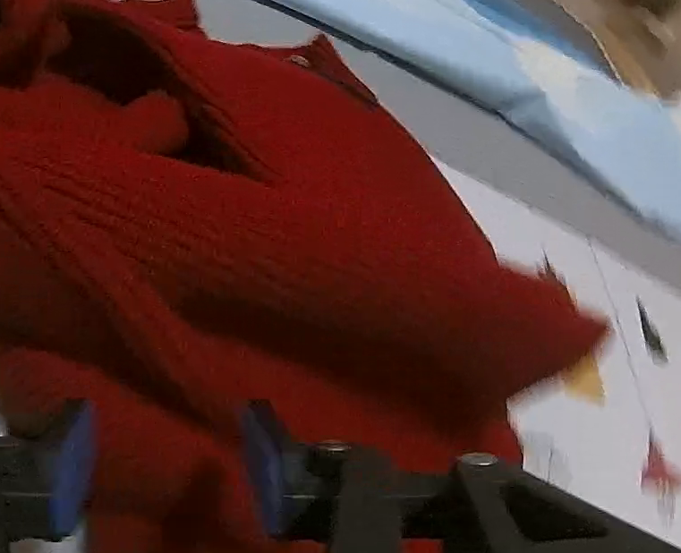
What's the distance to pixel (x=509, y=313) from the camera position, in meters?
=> 0.26
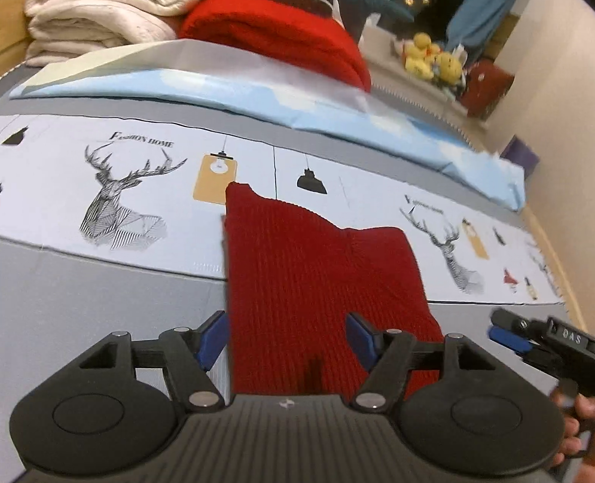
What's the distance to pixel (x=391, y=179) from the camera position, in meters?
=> 0.63
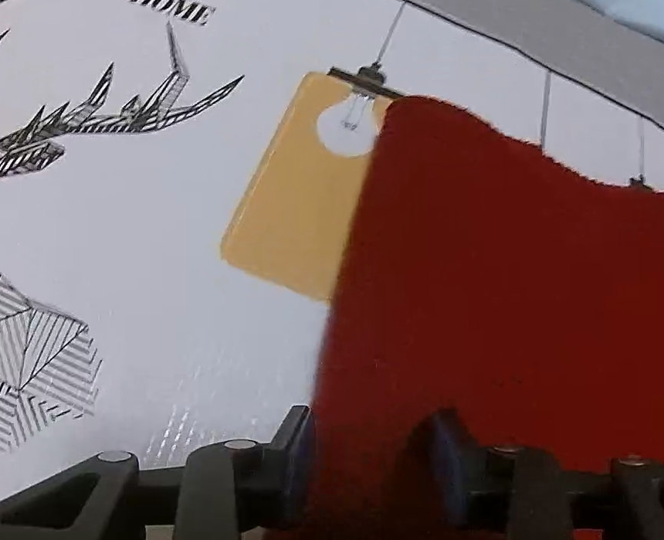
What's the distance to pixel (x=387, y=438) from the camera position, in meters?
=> 0.18
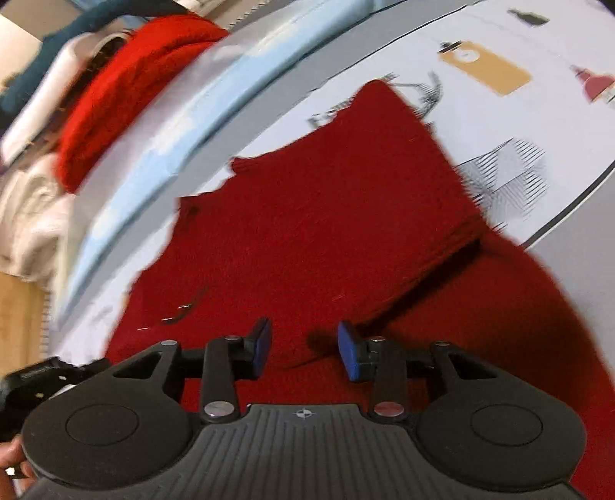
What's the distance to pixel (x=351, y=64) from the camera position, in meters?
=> 0.33
